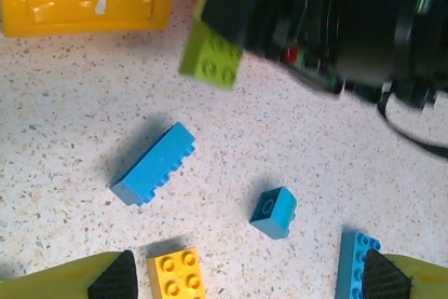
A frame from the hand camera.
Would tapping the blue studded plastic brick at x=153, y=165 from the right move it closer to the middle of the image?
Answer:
no
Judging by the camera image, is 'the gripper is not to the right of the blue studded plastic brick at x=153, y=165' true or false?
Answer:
false
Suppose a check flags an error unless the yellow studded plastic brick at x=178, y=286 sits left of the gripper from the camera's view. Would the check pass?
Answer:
yes
